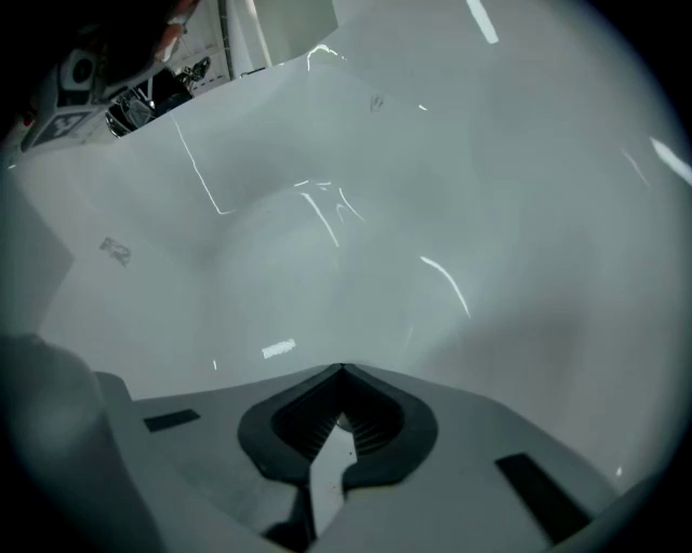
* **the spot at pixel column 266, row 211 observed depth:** 399 millimeters
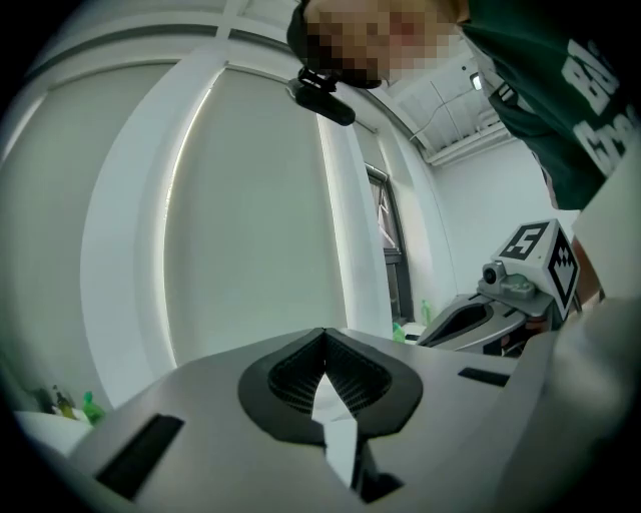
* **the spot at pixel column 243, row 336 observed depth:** 495 millimeters
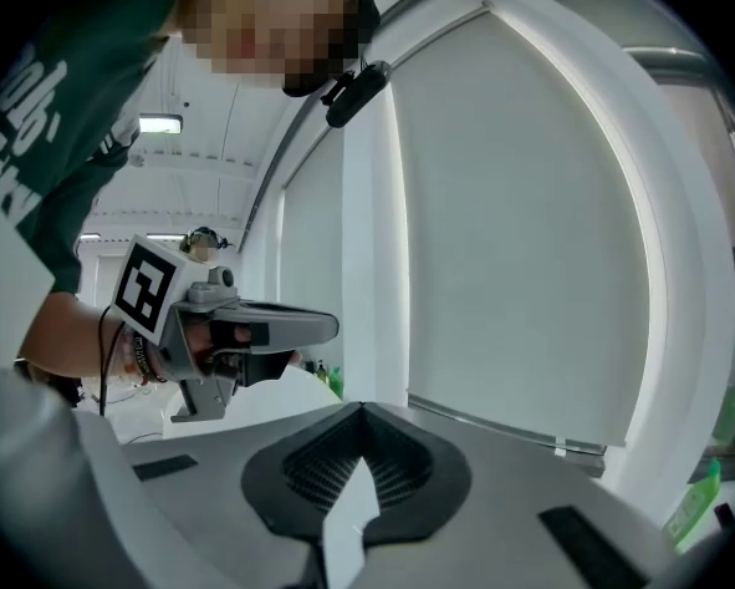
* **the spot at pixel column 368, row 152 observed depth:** 684 millimeters
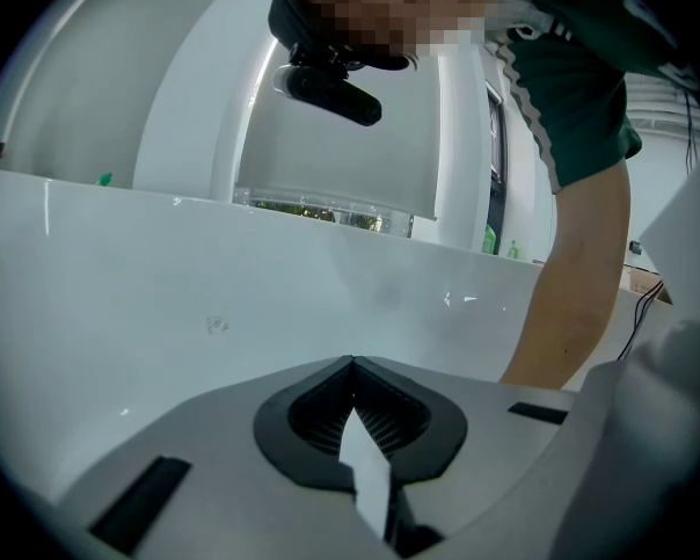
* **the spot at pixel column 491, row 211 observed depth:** 1072 millimeters
